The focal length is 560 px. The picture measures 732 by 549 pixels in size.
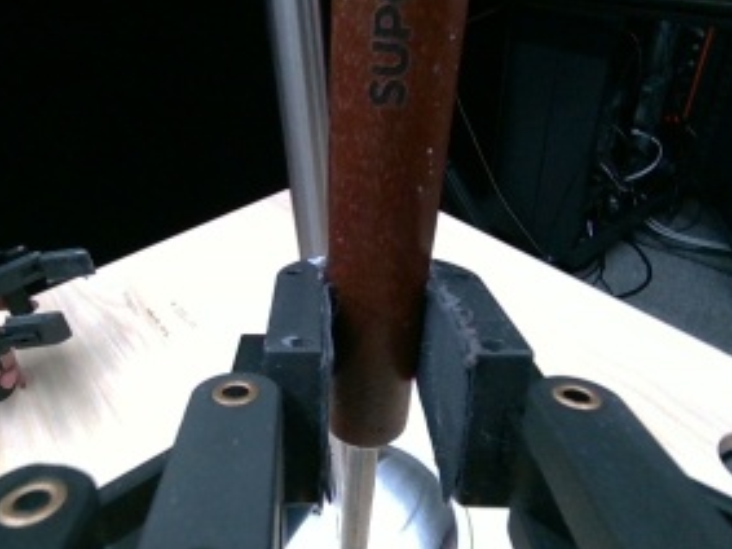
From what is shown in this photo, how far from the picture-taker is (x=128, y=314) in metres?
0.535

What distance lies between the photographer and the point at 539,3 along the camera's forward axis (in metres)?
1.095

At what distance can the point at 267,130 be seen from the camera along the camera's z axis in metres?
1.294

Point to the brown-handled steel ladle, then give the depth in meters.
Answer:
(391, 146), 0.079 meters

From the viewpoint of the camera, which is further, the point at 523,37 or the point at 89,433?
the point at 523,37

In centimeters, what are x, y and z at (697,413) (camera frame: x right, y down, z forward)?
(23.5, 9.9, 42.4)

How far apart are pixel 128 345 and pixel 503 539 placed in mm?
348

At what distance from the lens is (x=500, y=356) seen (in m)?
0.073

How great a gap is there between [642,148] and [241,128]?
1.074 metres

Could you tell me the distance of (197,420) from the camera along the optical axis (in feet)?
0.204

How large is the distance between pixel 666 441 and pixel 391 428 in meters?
0.366

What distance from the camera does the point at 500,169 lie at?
5.094 ft

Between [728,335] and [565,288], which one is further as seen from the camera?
[728,335]

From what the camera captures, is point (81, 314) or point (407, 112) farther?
point (81, 314)

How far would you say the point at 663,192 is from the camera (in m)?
1.686

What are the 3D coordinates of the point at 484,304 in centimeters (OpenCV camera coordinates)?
(1.8, 0.4, 8.7)

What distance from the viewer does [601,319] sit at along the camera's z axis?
505 mm

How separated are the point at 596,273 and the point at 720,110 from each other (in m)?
0.538
